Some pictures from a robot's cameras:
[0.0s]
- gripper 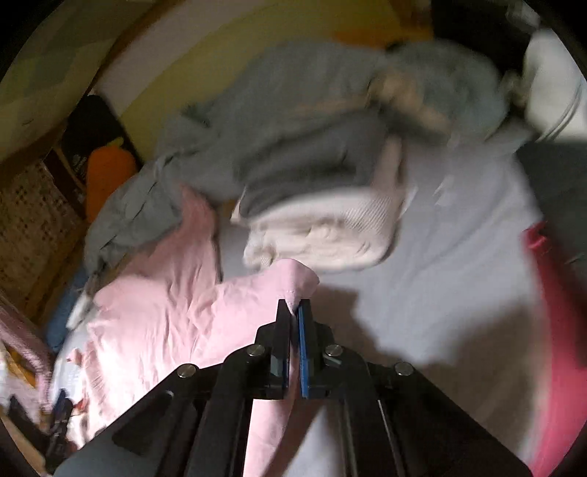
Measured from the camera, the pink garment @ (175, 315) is 238 mm away.
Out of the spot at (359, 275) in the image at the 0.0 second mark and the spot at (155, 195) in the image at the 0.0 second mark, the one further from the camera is the spot at (155, 195) in the image at the 0.0 second mark.
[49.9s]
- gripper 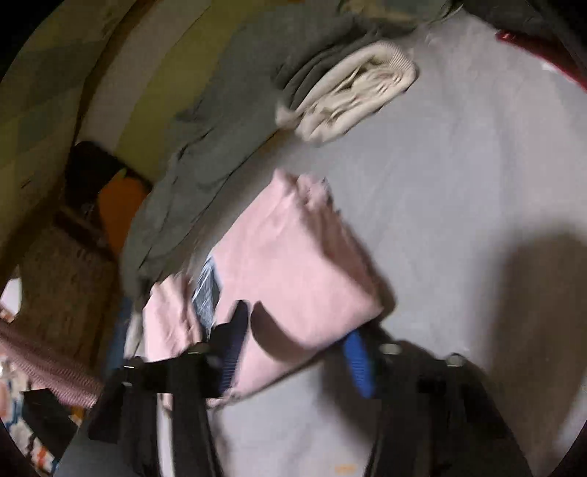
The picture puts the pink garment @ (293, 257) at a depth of 122 mm.
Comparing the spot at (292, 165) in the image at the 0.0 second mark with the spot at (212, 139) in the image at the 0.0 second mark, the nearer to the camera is the spot at (292, 165) in the image at the 0.0 second mark.
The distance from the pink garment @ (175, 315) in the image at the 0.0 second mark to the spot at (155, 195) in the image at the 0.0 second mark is 491 mm.
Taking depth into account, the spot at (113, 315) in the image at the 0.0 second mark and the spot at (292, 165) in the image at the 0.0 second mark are 479 mm apart.
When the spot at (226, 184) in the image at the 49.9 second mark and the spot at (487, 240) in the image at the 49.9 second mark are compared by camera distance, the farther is the spot at (226, 184) in the image at the 49.9 second mark.
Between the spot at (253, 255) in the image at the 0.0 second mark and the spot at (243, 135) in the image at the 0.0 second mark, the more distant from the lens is the spot at (243, 135) in the image at the 0.0 second mark.
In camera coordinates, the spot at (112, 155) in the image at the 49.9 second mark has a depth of 864 mm.
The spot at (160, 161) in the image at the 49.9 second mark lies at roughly 876 mm from the camera.
